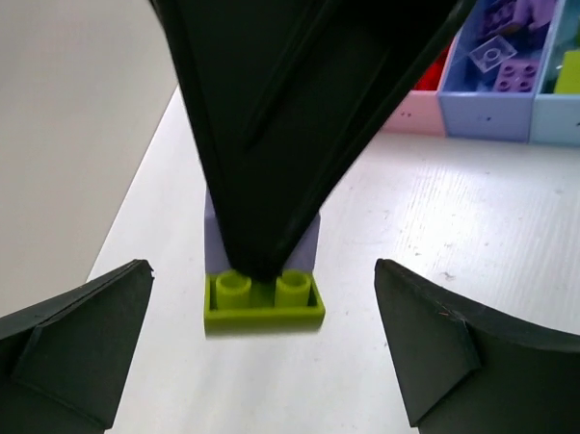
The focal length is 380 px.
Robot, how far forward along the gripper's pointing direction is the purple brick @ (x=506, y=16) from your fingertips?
12.3 in

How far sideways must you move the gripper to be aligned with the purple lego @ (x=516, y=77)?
right by 9.0 in

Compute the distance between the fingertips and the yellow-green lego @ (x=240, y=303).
1.9 in

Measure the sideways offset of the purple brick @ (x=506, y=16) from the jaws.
right by 9.3 in

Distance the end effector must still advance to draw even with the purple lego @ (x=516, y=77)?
9.4 in

